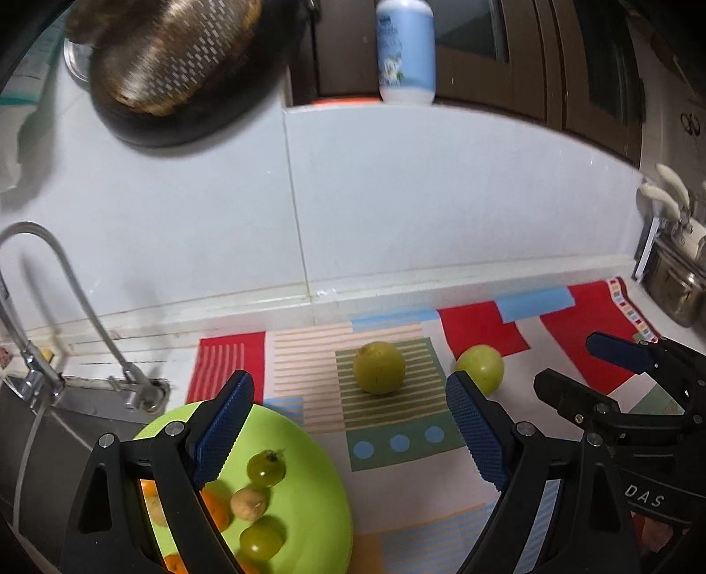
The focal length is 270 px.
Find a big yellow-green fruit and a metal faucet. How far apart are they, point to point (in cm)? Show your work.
Big yellow-green fruit: at (378, 363), depth ~ 22.6 cm
Metal faucet: at (140, 393), depth ~ 22.7 cm
Offset in the image plane ~ 26.7 cm
Depth offset = 22.7 - 22.6 = 0.1 cm
Straight-line distance = sqrt(offset in the image plane**2 + depth offset**2) = sqrt(26.7**2 + 0.1**2) = 26.7 cm
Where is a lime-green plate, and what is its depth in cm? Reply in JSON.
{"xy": [309, 501], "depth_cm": 15.5}
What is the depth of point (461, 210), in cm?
27.1
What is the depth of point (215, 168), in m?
0.21
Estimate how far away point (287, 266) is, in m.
0.29
